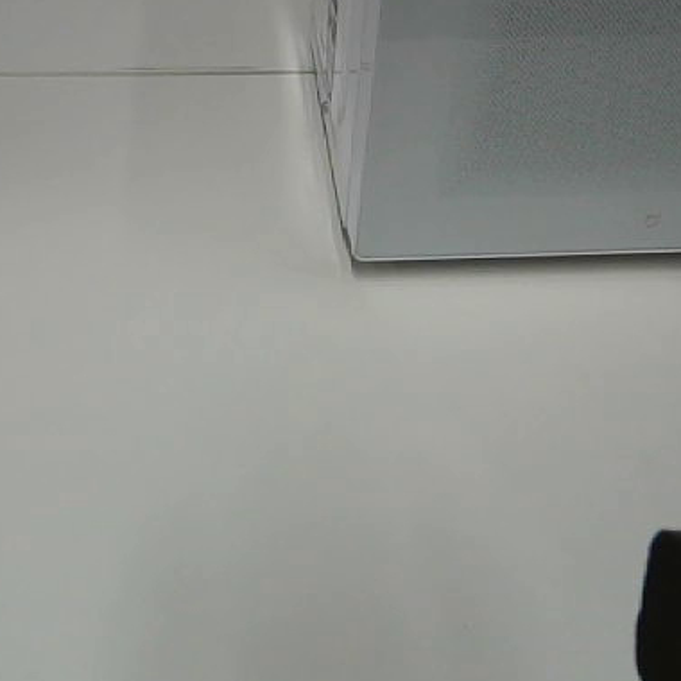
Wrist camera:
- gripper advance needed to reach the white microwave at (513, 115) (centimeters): 34
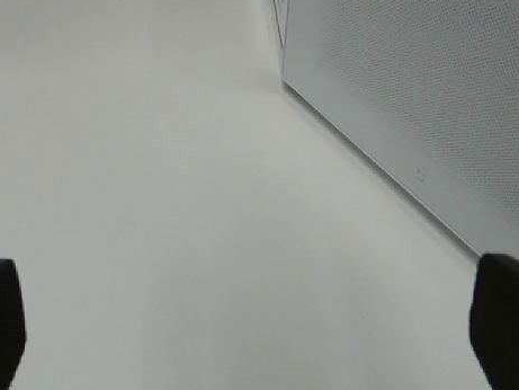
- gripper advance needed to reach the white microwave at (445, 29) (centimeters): 23
